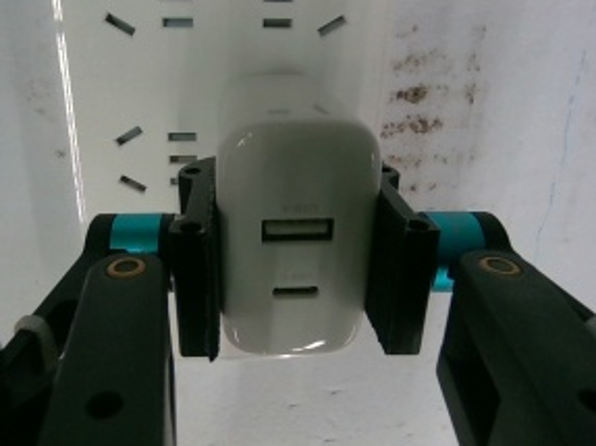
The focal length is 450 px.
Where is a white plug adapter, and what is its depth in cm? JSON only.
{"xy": [298, 158], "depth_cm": 8.5}
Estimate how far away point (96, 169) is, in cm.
12.5
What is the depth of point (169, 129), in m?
0.122
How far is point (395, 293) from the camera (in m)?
0.085
